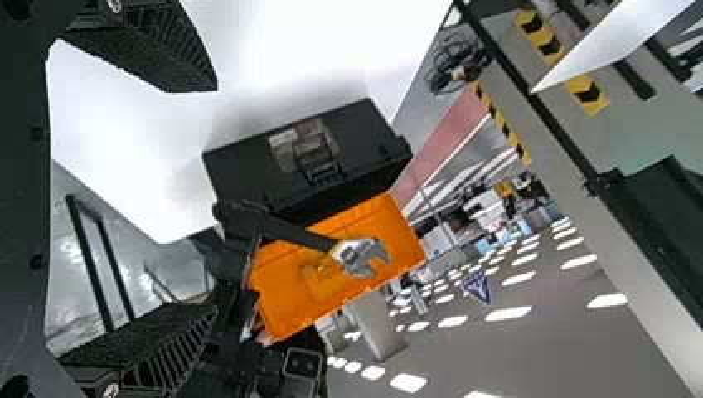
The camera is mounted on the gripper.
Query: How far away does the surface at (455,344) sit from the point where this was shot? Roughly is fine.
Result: 5.5 m
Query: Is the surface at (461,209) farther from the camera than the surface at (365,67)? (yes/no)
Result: Yes
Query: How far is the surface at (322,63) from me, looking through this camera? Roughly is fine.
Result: 0.5 m
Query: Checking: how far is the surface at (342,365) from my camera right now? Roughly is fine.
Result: 7.0 m
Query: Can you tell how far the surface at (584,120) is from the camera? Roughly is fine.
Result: 2.3 m
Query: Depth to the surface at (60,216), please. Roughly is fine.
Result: 1.8 m
